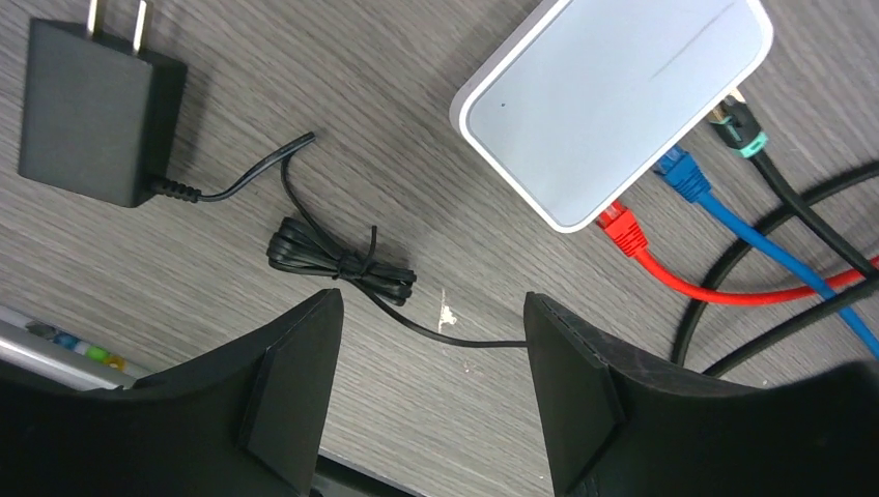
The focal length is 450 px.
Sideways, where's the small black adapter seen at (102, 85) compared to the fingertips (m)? Left by 0.098 m.
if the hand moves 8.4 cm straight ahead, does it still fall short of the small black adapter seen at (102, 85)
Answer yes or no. No.
